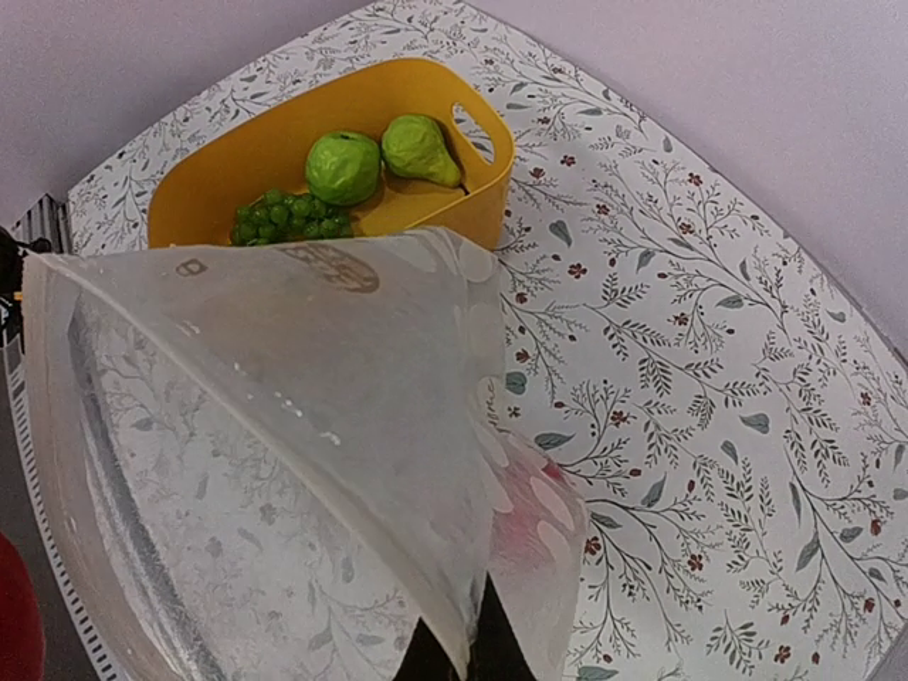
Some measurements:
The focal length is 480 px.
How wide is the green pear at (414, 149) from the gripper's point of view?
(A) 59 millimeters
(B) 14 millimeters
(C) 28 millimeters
A
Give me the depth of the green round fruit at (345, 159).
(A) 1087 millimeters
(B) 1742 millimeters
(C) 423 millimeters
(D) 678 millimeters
C
